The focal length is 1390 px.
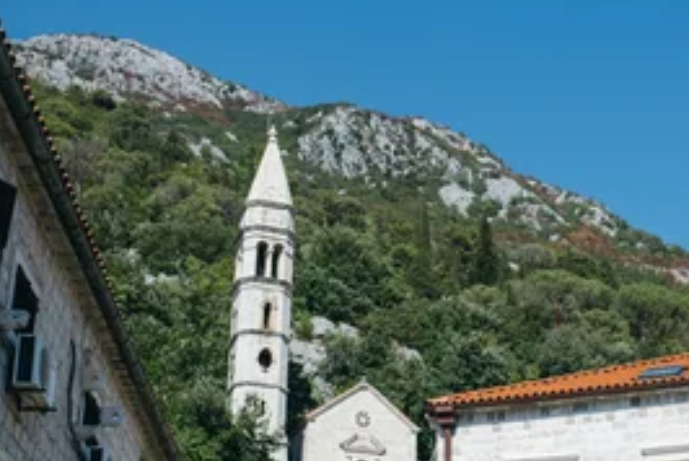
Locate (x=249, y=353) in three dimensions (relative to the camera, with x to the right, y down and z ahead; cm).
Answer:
(-496, 652, 7376)

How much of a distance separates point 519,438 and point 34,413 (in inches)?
532

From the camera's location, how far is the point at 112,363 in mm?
17334

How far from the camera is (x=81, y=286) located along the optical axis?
1544 centimetres

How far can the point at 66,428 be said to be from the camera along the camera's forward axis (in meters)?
15.0

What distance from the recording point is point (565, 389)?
25.3m

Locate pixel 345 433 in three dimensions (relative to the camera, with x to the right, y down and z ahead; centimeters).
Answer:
(7, 1057, 7195)

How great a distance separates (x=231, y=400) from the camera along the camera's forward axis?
7303 cm

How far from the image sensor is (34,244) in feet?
45.8

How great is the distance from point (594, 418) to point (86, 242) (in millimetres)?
13151

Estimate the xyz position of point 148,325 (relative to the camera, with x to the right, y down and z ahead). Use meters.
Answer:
(-10.32, 5.05, 74.60)

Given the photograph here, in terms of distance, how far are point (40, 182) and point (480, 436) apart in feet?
46.6

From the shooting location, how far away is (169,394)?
61.0m

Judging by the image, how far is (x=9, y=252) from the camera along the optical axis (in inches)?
513

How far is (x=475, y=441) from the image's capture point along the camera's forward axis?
25817 millimetres

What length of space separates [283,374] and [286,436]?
3.50 m
